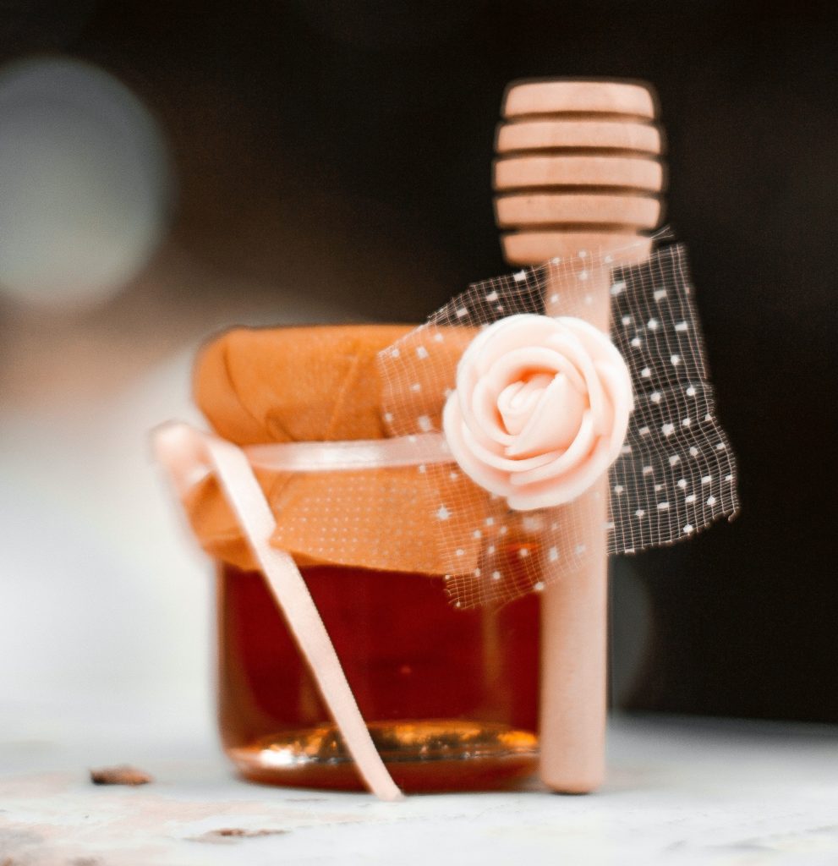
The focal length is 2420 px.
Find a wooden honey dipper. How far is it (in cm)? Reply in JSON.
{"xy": [541, 220], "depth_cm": 34.2}
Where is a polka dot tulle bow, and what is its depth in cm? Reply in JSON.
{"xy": [561, 420], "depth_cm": 32.6}
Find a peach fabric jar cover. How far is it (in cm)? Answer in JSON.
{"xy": [315, 410], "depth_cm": 34.1}
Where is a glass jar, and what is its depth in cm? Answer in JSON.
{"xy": [394, 681], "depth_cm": 34.1}
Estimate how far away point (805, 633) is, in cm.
40.8
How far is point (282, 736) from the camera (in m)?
0.350
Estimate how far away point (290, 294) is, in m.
0.454
